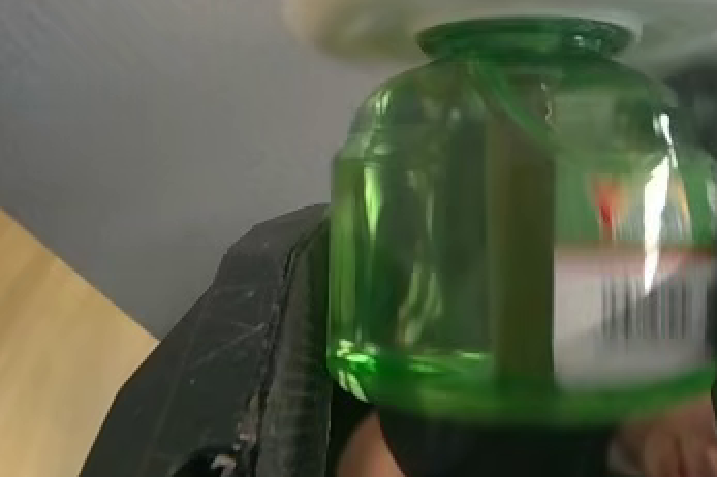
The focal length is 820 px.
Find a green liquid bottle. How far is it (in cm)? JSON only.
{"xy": [525, 184], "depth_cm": 7.5}
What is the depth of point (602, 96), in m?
0.08
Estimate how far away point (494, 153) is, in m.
0.08
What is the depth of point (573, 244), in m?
0.07
